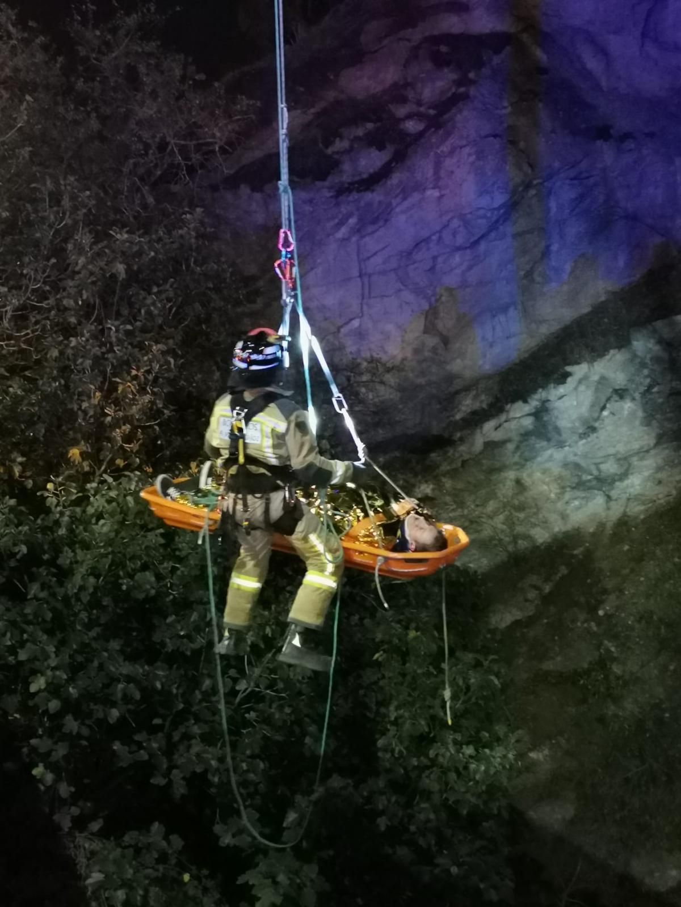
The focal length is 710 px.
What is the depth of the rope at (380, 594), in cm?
404.3
